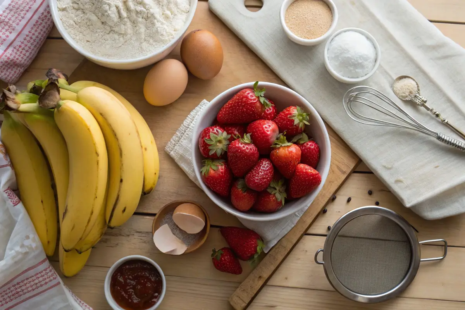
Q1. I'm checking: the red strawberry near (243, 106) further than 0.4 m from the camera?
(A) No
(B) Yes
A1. (B) Yes

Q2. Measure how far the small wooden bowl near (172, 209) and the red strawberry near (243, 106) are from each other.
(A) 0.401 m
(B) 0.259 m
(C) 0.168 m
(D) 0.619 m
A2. (C) 0.168 m

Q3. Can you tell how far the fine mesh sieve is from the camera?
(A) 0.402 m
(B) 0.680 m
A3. (B) 0.680 m

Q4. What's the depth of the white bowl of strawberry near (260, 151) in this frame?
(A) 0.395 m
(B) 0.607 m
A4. (B) 0.607 m

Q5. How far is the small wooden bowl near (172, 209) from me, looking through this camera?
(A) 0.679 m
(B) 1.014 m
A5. (A) 0.679 m

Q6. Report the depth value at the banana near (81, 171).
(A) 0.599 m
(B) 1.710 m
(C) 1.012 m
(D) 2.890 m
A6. (A) 0.599 m

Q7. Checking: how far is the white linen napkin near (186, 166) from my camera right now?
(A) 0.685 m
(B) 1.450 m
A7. (A) 0.685 m

